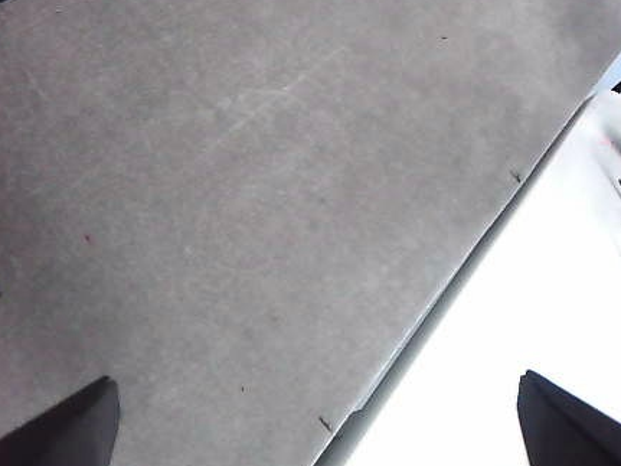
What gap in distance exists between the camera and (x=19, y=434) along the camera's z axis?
0.323 feet

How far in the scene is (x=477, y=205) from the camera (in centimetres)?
41.2

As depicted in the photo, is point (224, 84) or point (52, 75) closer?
point (52, 75)

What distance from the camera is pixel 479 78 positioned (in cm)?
45.2

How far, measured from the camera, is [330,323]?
0.336 meters

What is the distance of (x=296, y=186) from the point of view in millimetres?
353

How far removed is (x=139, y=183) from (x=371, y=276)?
132 mm

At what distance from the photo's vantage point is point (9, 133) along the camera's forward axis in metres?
0.291

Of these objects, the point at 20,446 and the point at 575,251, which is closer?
the point at 20,446

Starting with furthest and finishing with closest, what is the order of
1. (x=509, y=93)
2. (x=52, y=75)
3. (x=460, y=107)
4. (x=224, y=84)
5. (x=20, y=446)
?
(x=509, y=93) → (x=460, y=107) → (x=224, y=84) → (x=52, y=75) → (x=20, y=446)

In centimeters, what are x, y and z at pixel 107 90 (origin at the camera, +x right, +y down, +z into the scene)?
(-9.8, -6.9, 31.9)

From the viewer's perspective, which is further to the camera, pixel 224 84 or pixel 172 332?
pixel 224 84

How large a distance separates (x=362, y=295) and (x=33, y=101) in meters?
0.186

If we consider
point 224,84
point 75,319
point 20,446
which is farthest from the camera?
point 224,84

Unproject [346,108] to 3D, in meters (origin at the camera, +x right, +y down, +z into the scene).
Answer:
(0.021, -0.074, 0.387)

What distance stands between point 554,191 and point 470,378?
0.520ft

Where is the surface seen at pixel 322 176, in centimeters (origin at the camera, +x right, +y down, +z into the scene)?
(0.6, -3.1, 36.3)

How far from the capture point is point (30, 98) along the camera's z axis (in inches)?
11.83

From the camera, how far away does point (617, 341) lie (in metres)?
0.431

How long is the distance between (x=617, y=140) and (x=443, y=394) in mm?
273

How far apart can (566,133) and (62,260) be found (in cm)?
36.5

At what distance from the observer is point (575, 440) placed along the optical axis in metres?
0.096

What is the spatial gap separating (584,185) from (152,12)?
1.034 feet
